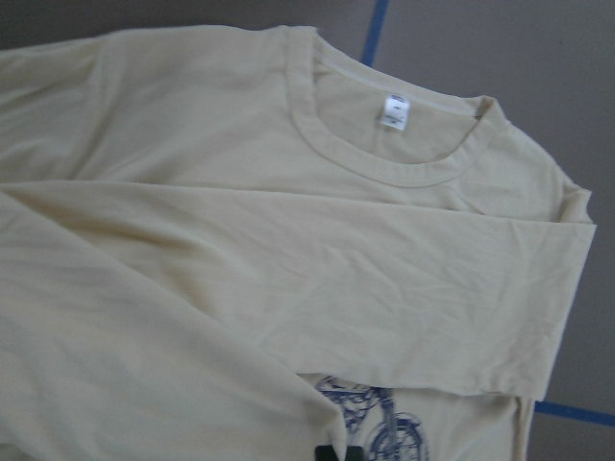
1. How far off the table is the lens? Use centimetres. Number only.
28.7
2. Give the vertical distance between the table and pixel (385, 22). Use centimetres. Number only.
0.0
